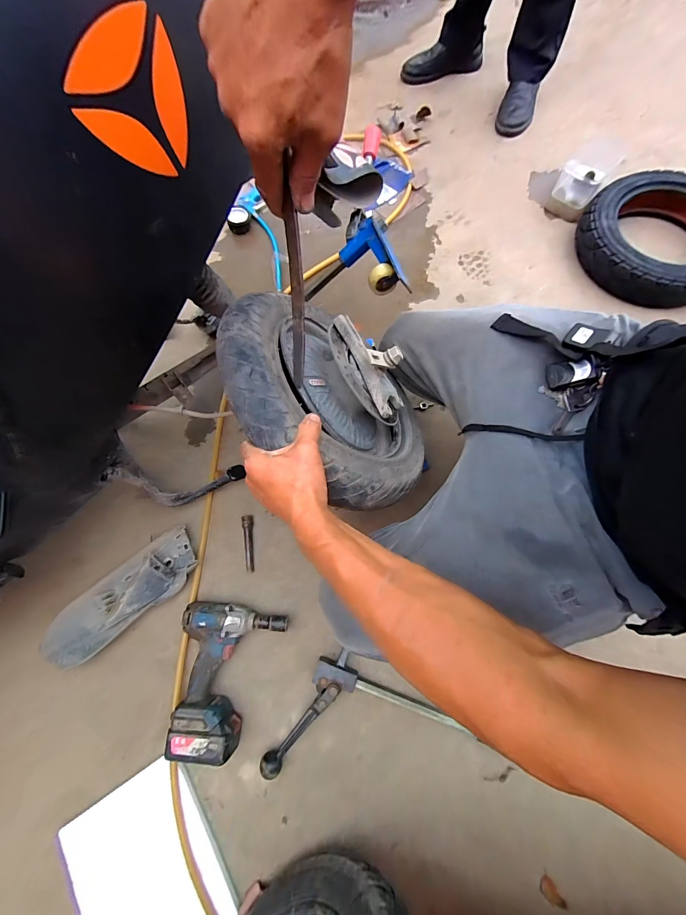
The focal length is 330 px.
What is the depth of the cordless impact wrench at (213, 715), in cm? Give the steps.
Edge pixels: (237, 603), (214, 767)
Real size across the view ≈ 31.0 cm
Size in the image = √((237 − 214)² + (767 − 603)²) = 166 px
Depth = focal length × real size ÷ size in the image = 330 × 31.0 ÷ 166 = 61.6 cm
